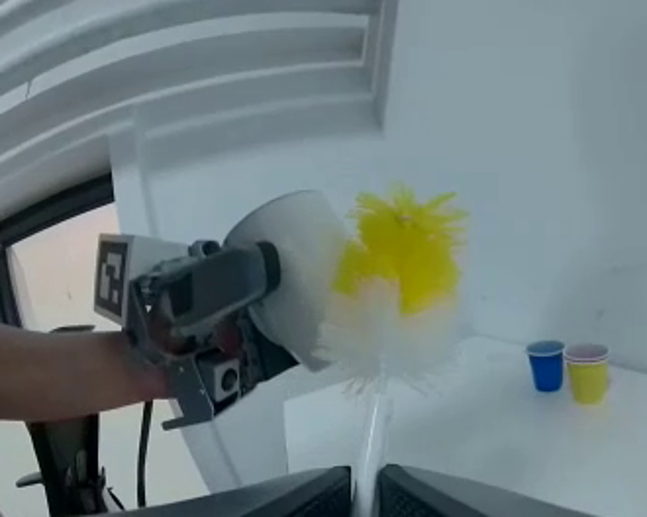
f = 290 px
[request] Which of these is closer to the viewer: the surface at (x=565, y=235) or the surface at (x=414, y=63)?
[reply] The surface at (x=565, y=235).
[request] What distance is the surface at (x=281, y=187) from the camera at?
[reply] Approximately 113.8 centimeters.
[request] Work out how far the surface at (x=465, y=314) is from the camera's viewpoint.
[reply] Approximately 86.4 centimeters.
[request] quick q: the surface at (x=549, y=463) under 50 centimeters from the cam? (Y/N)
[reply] Y.
